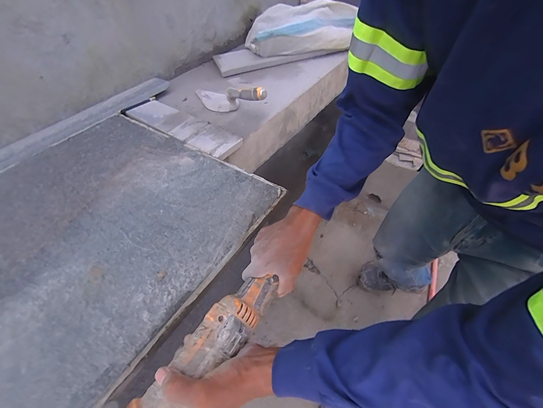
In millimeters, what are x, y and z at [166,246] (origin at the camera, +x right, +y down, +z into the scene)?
(-178, 71, 414)

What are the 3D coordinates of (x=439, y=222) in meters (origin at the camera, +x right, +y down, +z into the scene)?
(0.336, 0.037, 0.491)

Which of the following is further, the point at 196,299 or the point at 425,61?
the point at 196,299

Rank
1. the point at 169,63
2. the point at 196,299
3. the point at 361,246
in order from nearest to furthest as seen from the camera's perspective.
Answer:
the point at 196,299 → the point at 169,63 → the point at 361,246

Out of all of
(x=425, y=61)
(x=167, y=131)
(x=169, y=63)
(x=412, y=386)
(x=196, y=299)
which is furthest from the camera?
(x=169, y=63)

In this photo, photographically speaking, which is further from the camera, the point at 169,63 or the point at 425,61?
the point at 169,63

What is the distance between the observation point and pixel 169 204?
47.6 cm

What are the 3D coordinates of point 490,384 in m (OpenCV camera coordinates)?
(0.175, 0.144, 0.196)

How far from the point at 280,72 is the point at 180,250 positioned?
78.0 cm

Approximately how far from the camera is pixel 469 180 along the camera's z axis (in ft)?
0.902

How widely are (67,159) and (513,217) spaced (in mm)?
871

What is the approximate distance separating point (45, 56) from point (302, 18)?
0.784 m

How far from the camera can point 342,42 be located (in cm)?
94.0

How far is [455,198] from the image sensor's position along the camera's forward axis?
45.8 centimetres

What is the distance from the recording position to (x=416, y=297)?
1.083 metres

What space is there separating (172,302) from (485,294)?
0.482m

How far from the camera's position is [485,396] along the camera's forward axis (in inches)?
7.73

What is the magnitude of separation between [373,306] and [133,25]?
4.449 feet

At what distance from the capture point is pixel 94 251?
41.1 cm

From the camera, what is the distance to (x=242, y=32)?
1.083m

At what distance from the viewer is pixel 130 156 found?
582 mm

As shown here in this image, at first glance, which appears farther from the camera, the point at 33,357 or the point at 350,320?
the point at 350,320

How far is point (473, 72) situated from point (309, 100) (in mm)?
697
